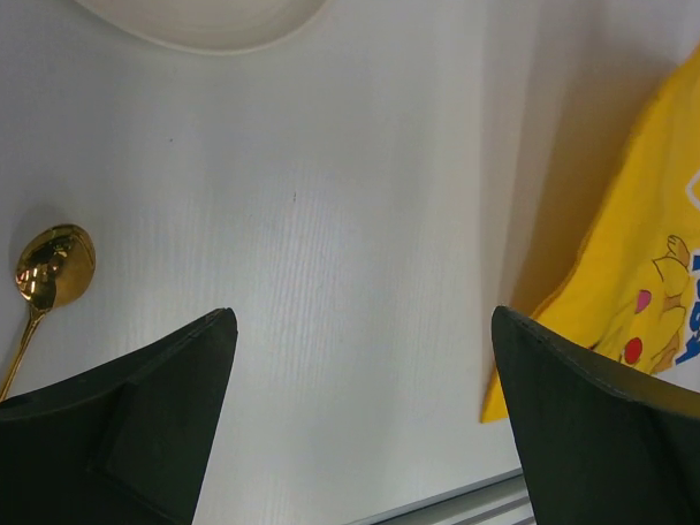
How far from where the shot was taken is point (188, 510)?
0.366ft

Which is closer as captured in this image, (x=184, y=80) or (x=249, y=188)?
(x=184, y=80)

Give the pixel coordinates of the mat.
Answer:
(629, 261)

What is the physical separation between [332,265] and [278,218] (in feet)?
0.179

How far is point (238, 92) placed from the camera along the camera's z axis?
0.282m

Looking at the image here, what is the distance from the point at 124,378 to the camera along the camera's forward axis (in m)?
0.089

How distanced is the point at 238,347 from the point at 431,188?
194 millimetres

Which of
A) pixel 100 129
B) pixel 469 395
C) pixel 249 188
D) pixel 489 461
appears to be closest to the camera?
pixel 100 129

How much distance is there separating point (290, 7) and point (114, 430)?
0.935 ft

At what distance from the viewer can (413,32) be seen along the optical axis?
0.335 m

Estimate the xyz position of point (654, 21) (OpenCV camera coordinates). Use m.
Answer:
(0.330, -0.261, 0.474)

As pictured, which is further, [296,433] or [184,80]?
[296,433]

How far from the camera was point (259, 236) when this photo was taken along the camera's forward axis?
0.998ft

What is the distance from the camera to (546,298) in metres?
0.459

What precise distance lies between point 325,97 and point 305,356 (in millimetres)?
186

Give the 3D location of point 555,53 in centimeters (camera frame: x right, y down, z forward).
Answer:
(19.1, -19.4, 41.0)

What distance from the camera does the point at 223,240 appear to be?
29.3 centimetres

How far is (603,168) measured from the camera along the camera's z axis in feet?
1.549
